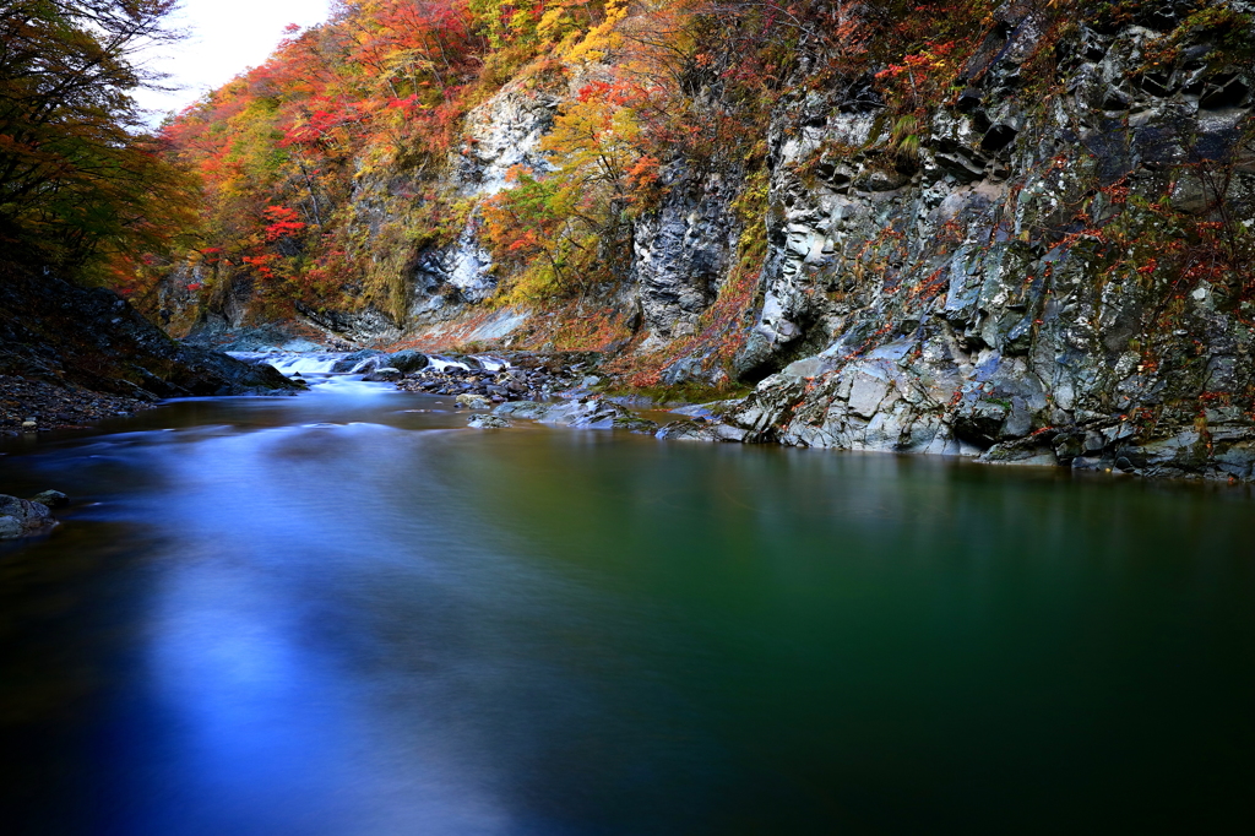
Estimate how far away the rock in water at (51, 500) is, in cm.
578.7
